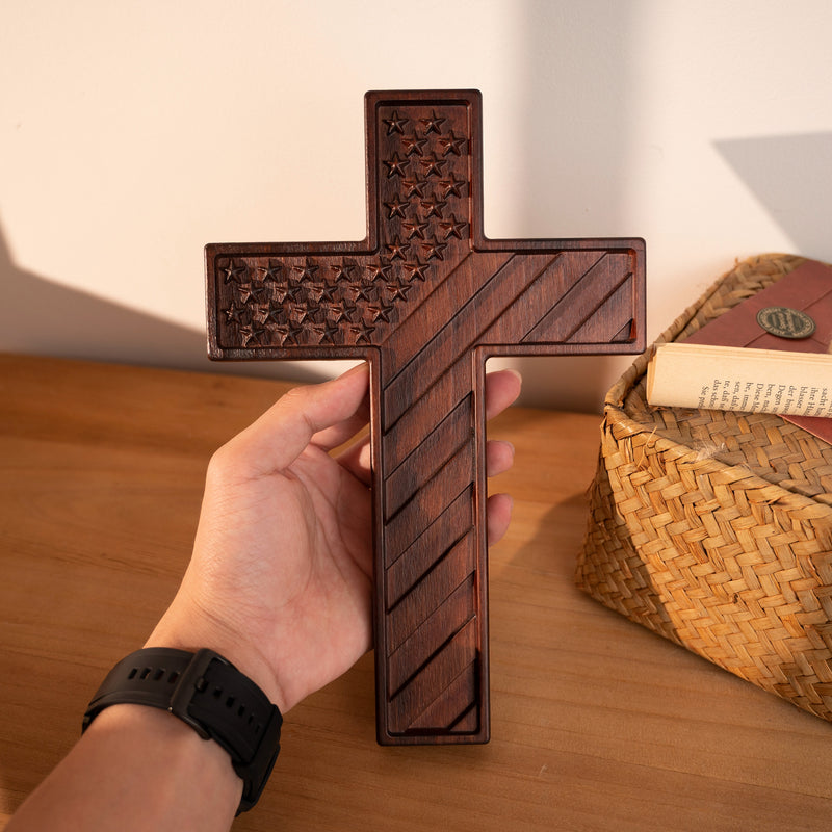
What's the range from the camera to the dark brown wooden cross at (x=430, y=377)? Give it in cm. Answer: 54.0 centimeters
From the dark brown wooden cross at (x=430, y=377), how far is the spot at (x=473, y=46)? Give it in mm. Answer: 183 millimeters
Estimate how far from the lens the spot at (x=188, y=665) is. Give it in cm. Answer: 50.7 centimeters
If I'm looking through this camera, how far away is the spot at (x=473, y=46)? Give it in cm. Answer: 60.6 centimeters
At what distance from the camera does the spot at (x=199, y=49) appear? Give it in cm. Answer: 62.8 centimeters
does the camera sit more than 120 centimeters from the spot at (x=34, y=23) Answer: Nope
